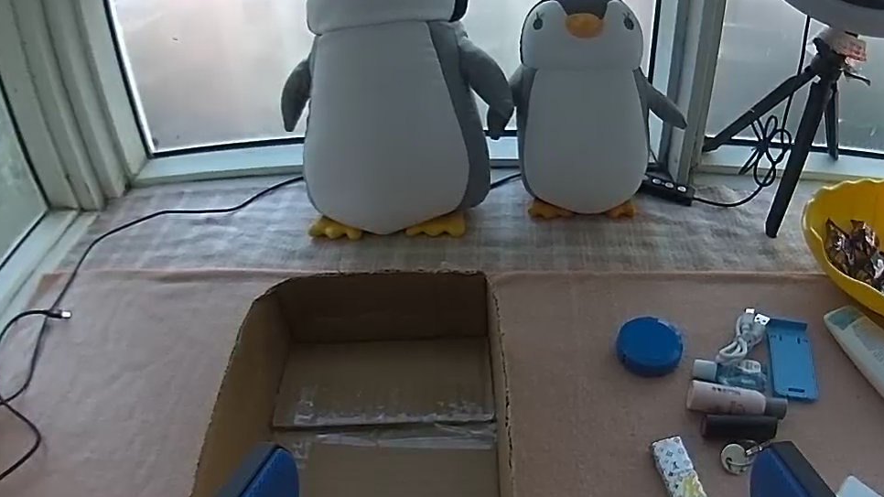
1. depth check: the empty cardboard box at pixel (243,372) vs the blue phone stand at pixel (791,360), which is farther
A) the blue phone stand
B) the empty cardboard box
A
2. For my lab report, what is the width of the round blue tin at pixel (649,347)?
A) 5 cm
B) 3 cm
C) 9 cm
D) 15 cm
A
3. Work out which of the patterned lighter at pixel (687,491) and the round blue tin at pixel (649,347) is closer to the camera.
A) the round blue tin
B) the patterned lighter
B
